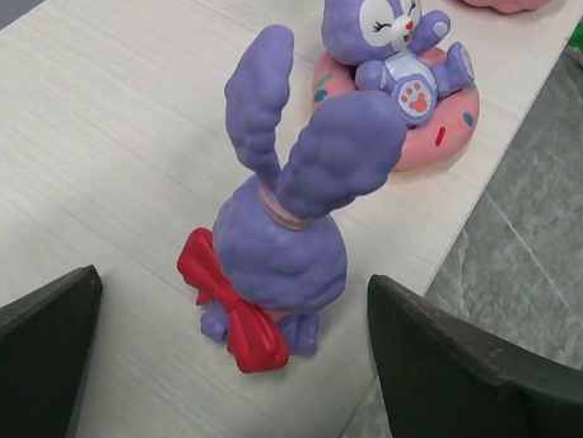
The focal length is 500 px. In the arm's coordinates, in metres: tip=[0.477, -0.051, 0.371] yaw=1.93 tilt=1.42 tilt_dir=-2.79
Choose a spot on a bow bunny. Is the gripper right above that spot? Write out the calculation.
Bow bunny: pixel (285, 247)
Going straight down, the gripper lands at: (231, 285)
Gap right in the image ≈ 0.013 m
Gap up in the image ≈ -0.008 m (as if seen from straight overhead; perspective puts the point's pixel above the landing spot)
Image right, in the arm's axes = (cos(yaw), sin(yaw)) = (cos(1.93), sin(1.93)) = (-0.352, 0.936)
Image up, in the arm's axes = (-sin(yaw), cos(yaw)) = (-0.936, -0.352)
Move = gap right × image right + gap up × image up = 0.013 × (-0.352, 0.936) + (-0.008) × (-0.936, -0.352) = (0.003, 0.015) m
Target = tip + move = (0.477, -0.051) + (0.003, 0.015) = (0.480, -0.036) m
Length of the move = √(0.003² + 0.015²) = 0.015 m
Lined up (within 0.02 m)? 0.015 < 0.02, so yes
